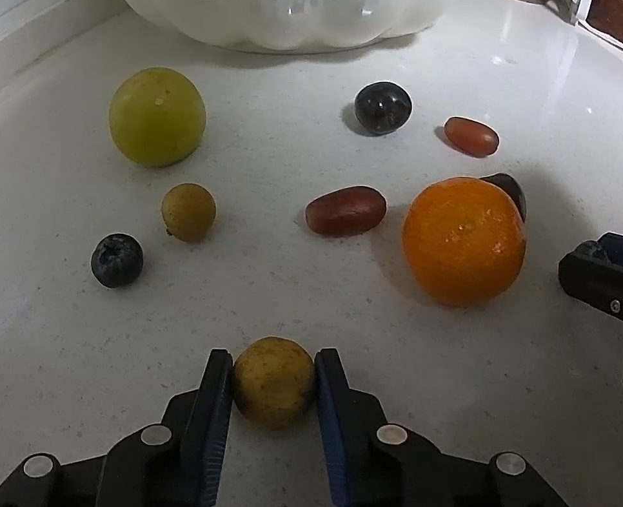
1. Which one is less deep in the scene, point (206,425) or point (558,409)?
point (206,425)
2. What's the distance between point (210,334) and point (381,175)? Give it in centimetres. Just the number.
10.4
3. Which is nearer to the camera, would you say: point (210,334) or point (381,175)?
point (210,334)
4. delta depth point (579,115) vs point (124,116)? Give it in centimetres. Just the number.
7.0
